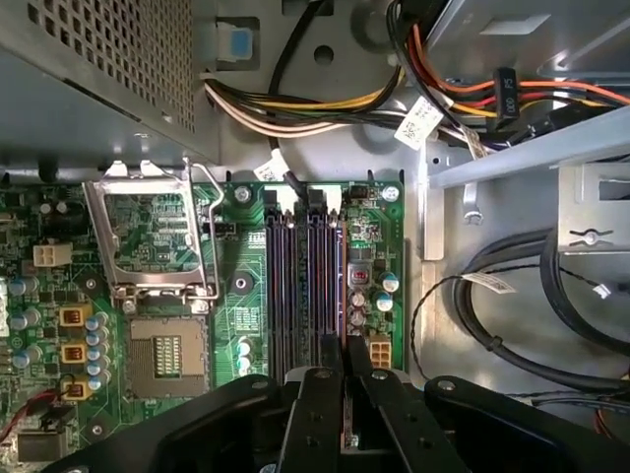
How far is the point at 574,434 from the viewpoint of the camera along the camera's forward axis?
83 millimetres

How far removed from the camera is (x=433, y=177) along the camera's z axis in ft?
0.60

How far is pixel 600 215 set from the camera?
149 mm

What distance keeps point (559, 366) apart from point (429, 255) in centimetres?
9.9

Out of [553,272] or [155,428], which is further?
[553,272]

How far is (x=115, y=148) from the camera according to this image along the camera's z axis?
0.467 feet

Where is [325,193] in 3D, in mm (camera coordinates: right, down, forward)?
(4, -22, 177)

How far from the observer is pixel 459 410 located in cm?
10.0

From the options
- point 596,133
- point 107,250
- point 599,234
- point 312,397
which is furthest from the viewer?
point 107,250

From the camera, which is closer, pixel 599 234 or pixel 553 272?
pixel 599 234

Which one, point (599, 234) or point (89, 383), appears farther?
point (89, 383)

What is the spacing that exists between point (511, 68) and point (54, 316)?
0.24 meters

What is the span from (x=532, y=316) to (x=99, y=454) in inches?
8.29

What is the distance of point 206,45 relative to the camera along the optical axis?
0.18m

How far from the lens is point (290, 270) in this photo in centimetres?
18.7

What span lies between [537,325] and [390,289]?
0.09m

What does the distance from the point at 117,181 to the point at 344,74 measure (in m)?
0.12

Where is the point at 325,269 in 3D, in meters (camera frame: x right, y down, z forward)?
(0.005, 0.014, 0.186)

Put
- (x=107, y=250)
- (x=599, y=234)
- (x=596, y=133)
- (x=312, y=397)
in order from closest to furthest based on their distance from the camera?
1. (x=596, y=133)
2. (x=312, y=397)
3. (x=599, y=234)
4. (x=107, y=250)

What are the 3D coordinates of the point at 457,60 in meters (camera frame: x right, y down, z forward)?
(0.058, -0.074, 0.159)

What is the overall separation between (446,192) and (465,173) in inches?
2.35

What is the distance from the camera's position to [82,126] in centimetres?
10.9

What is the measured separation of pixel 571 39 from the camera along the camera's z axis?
0.470 ft
